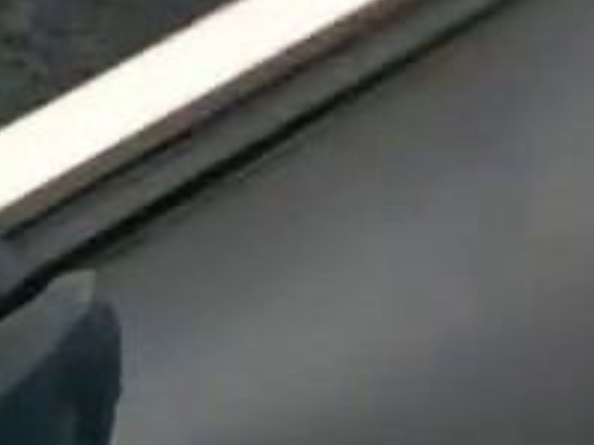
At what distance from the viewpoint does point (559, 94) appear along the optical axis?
0.305m

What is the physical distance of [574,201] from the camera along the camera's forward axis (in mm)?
295

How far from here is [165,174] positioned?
27.4cm

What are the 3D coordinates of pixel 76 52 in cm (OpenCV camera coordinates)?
(-13.2, -10.3, 58.4)

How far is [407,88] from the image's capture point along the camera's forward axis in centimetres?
30.1

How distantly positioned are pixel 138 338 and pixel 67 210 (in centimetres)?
4.1

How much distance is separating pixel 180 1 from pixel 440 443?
396 millimetres

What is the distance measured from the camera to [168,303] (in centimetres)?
27.7

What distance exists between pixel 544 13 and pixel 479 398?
0.127 metres

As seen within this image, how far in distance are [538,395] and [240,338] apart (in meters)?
0.087

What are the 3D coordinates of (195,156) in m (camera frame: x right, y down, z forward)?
(-0.028, -0.019, 0.276)

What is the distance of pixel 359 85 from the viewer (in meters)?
0.291

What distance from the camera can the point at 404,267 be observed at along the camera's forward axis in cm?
28.6

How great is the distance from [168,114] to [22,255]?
0.179 feet

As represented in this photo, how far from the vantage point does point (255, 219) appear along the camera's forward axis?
0.286 meters

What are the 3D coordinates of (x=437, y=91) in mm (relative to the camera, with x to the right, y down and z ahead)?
(44, -42, 302)

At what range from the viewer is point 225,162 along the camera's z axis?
0.923ft

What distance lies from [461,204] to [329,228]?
1.61 inches
